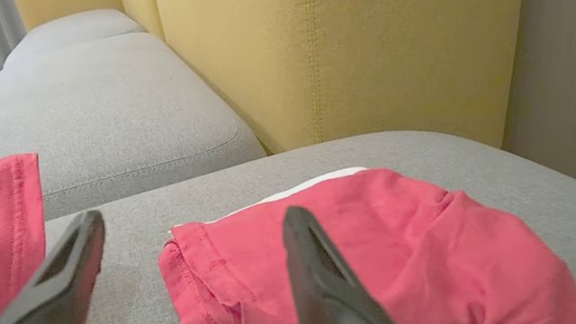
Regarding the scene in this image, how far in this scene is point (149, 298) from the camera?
245mm

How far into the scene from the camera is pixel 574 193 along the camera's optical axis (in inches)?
13.55

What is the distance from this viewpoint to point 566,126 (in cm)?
64.1

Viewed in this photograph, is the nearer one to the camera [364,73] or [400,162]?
[400,162]

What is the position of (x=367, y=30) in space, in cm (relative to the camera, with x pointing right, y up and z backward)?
(8.6, 14.7, -53.7)

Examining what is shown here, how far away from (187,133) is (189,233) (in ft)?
1.140

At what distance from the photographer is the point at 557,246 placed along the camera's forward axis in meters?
0.285

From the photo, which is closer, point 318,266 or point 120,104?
point 318,266

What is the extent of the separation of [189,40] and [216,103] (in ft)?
1.430

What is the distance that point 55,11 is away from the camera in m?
2.372

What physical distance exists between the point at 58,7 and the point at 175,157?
7.674ft

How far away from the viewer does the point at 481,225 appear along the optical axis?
24.2cm

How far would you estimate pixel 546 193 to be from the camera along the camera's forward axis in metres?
0.346

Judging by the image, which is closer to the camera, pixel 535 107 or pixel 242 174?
pixel 242 174

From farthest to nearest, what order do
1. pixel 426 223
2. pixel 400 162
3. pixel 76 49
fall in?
1. pixel 76 49
2. pixel 400 162
3. pixel 426 223

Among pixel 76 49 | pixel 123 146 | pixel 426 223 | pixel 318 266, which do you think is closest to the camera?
pixel 318 266

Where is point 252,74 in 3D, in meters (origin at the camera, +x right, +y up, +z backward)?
(-0.054, 0.132, -0.678)

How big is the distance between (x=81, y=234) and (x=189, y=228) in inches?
6.34

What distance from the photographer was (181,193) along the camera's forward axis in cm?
38.5

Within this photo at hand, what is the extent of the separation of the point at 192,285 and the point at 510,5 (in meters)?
0.547

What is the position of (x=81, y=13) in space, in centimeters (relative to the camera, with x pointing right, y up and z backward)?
(-117.2, 86.6, -240.5)

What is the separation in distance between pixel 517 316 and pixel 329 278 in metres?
0.139

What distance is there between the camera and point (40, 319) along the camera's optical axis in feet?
0.222
